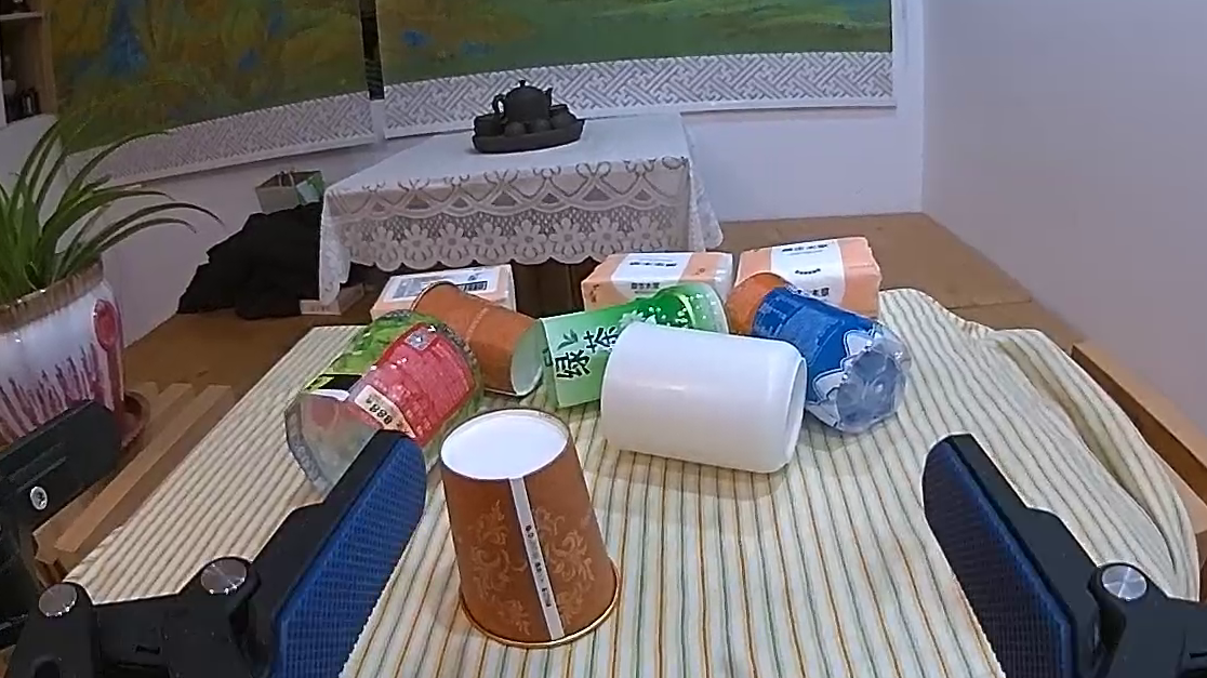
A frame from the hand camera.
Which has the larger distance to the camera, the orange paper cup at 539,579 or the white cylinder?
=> The white cylinder
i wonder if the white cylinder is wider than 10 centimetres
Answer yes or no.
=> No
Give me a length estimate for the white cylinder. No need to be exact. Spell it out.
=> Ten centimetres
